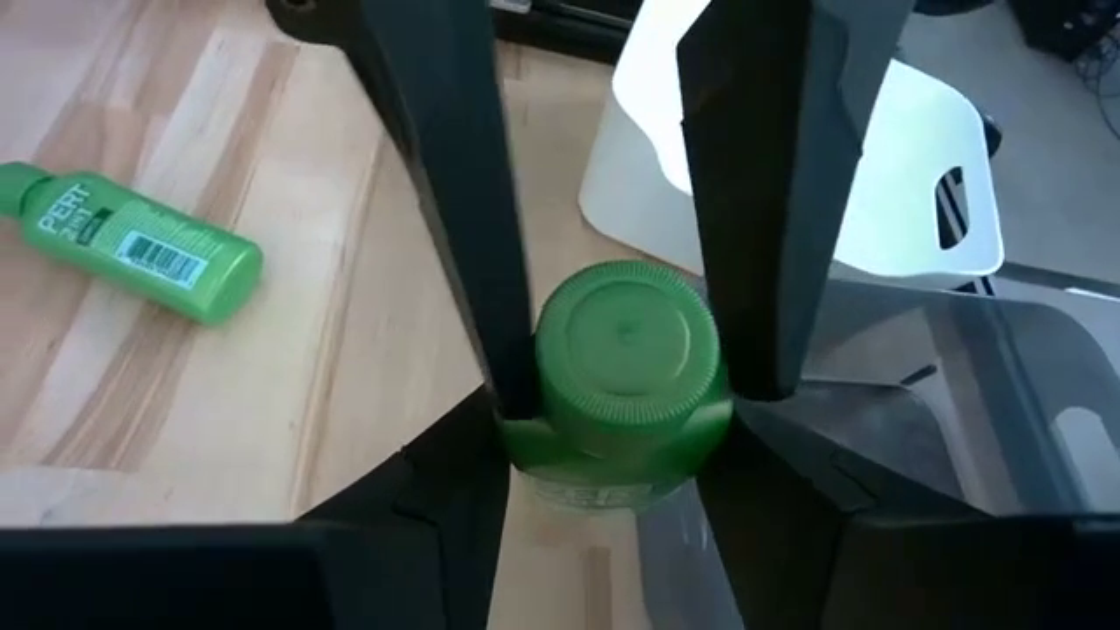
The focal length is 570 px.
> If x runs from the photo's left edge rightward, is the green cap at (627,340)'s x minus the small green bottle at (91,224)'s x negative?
No
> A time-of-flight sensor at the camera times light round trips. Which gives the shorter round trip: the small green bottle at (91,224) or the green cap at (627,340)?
The green cap
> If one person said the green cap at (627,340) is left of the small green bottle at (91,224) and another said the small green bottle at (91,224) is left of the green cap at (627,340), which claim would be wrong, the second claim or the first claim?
The first claim
